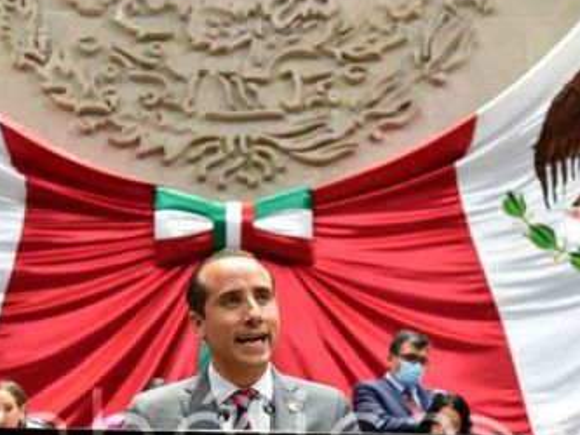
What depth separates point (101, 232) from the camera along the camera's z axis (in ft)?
24.0

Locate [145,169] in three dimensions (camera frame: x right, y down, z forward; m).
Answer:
(-0.59, -0.19, 7.52)

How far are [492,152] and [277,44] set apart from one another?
99 cm

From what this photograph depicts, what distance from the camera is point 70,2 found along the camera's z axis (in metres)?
7.59

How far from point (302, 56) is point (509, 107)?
881 mm

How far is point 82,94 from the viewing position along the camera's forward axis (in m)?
7.53

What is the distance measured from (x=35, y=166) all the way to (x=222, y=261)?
3.92m

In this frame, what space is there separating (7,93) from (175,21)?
29.4 inches

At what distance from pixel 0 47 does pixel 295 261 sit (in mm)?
1497

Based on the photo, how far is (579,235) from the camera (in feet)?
24.1

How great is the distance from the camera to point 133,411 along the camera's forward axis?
11.5 ft

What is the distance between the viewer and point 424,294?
23.8ft

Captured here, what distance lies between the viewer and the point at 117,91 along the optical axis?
7.56 metres

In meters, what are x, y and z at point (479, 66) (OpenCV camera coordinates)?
(0.77, -0.61, 7.59)

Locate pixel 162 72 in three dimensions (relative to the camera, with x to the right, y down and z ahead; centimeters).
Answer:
(-52, -59, 758)

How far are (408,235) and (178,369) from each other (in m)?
1.06

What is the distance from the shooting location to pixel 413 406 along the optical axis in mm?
6210

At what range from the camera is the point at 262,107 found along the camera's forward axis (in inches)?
298
